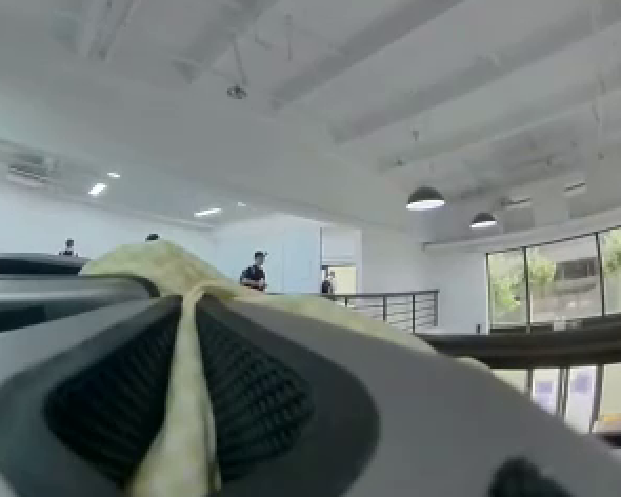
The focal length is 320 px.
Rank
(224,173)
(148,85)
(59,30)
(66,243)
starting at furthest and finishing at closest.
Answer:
(66,243)
(224,173)
(148,85)
(59,30)

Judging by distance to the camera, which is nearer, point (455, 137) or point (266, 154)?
point (266, 154)

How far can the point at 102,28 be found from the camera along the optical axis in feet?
6.677

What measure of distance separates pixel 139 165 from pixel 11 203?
11.746 feet

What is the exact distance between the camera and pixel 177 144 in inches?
136.15

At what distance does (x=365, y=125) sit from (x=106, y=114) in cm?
389.3

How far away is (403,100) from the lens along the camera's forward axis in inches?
178.43

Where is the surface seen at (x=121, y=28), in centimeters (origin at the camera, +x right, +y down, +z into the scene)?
(-169.2, -203.9, 208.5)

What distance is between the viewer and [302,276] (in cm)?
621.5

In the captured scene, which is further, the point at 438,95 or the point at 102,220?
the point at 102,220

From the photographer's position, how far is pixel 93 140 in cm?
267.3

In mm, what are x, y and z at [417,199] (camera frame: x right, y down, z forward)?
(1450, -604, 4428)

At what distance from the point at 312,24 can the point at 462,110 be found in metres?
2.772

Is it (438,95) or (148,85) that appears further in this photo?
(438,95)

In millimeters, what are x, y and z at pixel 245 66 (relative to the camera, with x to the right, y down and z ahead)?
(-701, -2239, 3447)

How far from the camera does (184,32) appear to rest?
103.43 inches

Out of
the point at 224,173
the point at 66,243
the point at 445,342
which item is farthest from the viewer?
the point at 66,243

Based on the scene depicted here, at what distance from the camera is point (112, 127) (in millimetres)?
2812

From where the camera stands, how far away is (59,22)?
1.930 meters

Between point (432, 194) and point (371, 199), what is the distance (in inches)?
74.60

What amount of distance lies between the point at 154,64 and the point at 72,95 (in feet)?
3.769

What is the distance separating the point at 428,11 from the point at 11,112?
4.528 m

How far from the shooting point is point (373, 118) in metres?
4.865
